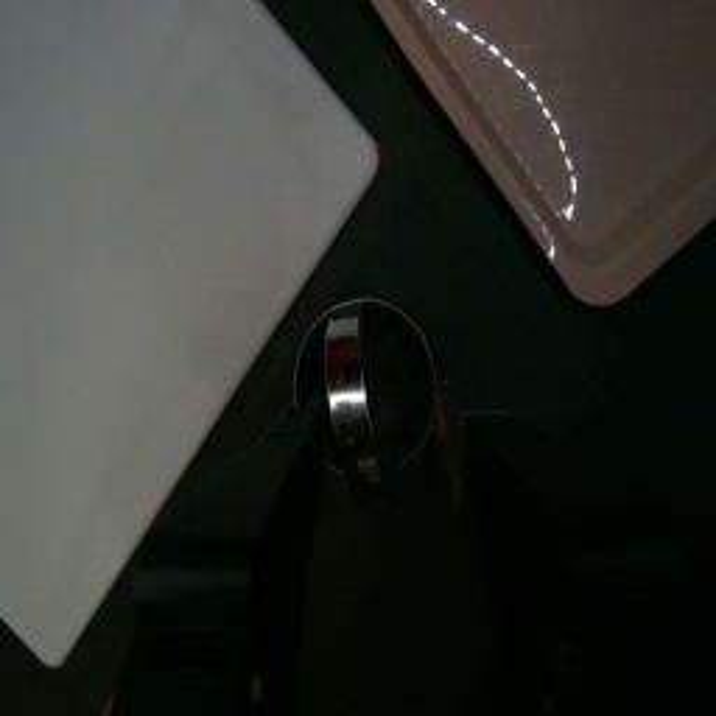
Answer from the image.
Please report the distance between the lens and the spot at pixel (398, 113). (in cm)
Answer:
About 17.9 cm from the camera.
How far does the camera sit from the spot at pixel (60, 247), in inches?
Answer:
It's 7.8 in away.
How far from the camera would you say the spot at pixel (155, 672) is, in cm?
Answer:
About 6.6 cm from the camera.
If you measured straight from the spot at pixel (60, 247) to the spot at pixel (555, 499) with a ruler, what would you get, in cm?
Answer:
Just about 21.7 cm.
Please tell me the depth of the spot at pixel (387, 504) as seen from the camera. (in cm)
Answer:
Somewhere near 19.7 cm.
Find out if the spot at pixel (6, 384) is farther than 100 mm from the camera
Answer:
Yes
